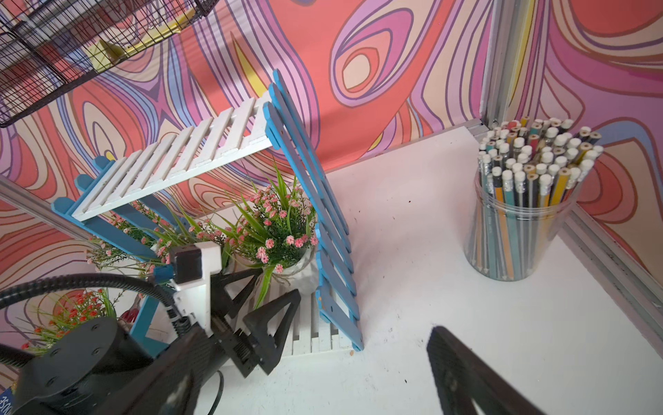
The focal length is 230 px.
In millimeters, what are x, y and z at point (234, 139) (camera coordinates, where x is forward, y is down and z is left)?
(236, -64, 87)

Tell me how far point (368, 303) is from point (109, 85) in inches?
26.12

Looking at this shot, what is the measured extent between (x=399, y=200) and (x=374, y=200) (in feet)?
0.160

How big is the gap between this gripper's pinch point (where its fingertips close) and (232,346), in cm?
21.4

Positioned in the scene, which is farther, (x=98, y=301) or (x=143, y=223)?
(x=98, y=301)

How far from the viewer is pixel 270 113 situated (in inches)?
8.00

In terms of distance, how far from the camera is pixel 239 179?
2.158 feet

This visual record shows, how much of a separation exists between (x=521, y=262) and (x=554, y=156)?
0.468 feet

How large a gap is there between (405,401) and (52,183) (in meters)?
0.986

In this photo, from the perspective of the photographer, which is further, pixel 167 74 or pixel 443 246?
pixel 167 74

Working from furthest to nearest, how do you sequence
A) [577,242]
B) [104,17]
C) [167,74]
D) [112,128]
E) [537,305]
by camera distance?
[112,128]
[167,74]
[104,17]
[577,242]
[537,305]

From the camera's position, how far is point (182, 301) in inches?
9.70

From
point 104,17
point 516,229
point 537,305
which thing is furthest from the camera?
point 104,17

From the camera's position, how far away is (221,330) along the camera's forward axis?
259 mm

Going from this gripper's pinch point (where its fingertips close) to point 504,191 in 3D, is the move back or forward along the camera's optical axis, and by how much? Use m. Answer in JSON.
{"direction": "forward", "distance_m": 0.124}

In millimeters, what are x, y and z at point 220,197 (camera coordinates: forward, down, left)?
(700, -27, 302)

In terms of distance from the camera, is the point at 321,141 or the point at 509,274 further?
the point at 321,141

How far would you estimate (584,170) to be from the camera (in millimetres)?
187

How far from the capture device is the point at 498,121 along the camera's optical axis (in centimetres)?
51.8

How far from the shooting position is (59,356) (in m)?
0.192

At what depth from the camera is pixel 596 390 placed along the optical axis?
23.6cm

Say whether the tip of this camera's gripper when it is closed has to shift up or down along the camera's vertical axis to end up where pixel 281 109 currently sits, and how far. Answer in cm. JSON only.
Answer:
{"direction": "up", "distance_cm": 14.4}

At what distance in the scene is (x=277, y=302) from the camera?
284 millimetres

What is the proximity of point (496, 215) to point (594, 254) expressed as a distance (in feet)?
0.642

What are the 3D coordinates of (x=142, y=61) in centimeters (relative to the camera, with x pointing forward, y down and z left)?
(46.4, -27.2, 35.6)

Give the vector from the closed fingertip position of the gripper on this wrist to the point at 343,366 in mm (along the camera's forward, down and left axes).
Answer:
(234, 160, -32)

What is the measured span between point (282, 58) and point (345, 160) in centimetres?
26.1
